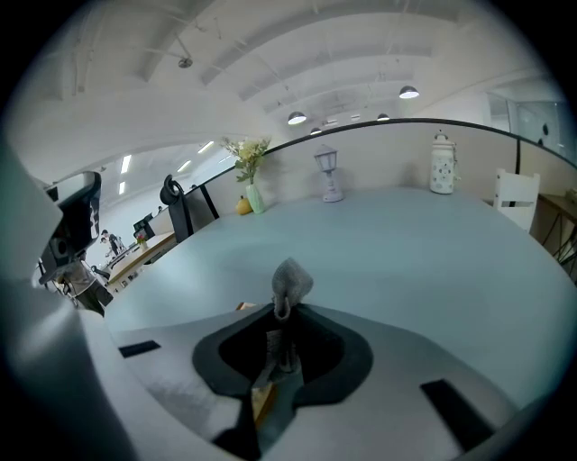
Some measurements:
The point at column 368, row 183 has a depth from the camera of 47cm.
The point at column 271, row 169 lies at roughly 59cm from the camera.
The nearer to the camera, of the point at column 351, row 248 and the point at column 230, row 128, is the point at column 351, row 248.
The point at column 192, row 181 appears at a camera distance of 544cm.
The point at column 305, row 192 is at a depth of 59cm.
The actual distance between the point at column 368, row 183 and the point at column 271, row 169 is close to 42cm.
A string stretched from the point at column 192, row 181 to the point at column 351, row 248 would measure 742cm.
